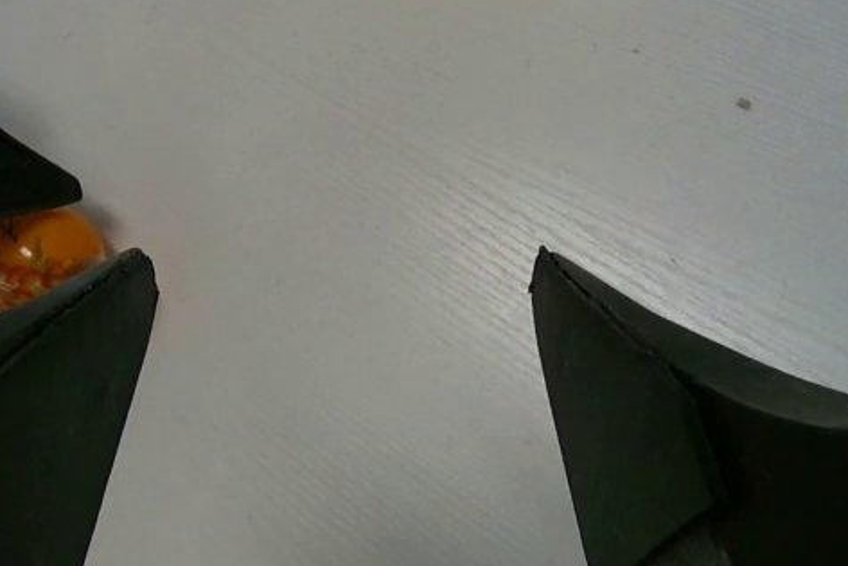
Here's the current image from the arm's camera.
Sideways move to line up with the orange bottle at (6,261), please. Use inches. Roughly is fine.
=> left by 7
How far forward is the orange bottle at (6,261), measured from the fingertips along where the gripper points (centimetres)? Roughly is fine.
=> 12
